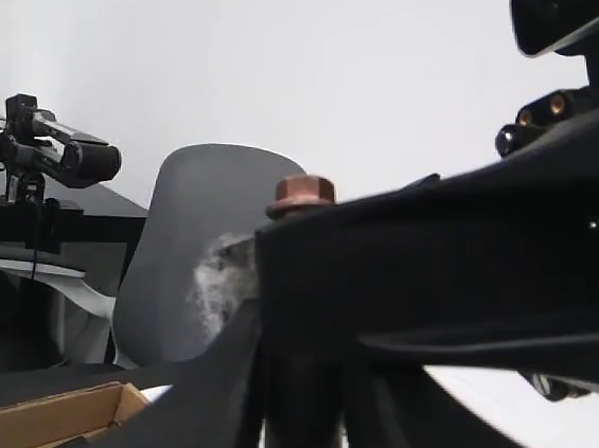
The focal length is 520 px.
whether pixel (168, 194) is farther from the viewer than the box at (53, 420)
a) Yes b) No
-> a
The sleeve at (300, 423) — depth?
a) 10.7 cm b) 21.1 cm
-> a
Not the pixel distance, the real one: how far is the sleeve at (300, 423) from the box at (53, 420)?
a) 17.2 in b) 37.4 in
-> a
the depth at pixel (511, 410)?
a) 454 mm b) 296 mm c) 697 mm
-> c
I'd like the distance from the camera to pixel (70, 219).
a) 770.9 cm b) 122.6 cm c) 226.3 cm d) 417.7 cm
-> b
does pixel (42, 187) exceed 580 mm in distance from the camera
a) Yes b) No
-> a
